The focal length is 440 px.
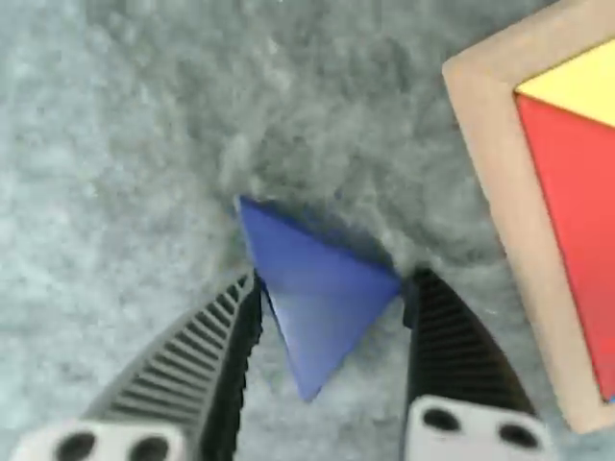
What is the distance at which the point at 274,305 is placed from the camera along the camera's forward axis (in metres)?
0.107

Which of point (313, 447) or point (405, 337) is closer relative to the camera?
point (405, 337)

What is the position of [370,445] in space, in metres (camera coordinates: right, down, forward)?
(0.022, 0.068, 0.135)

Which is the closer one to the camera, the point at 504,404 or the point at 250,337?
the point at 504,404

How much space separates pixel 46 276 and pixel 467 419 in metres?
0.099

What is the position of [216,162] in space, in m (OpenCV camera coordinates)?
(-0.017, -0.014, 0.094)

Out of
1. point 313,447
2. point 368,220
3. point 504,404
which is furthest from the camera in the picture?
point 313,447

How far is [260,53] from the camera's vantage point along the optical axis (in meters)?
0.084

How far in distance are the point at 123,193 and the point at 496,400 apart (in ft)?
0.281

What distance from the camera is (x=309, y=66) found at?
8.5cm

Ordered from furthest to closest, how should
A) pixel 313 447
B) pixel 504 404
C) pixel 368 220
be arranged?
pixel 313 447 → pixel 368 220 → pixel 504 404

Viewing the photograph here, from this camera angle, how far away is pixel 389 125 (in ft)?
0.296

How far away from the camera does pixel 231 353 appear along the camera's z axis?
0.091 meters

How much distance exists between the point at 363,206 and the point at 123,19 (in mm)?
62

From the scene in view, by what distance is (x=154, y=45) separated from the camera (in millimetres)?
84

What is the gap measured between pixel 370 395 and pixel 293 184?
0.068 m

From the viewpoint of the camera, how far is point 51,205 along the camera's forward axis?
10.0cm

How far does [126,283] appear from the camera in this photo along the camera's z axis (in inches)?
4.31

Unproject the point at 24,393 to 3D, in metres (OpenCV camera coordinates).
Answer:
(-0.080, 0.049, 0.127)

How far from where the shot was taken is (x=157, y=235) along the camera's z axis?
103 mm

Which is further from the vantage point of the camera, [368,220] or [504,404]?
[368,220]

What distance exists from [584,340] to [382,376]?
0.173ft

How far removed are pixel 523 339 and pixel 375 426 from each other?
0.050 meters
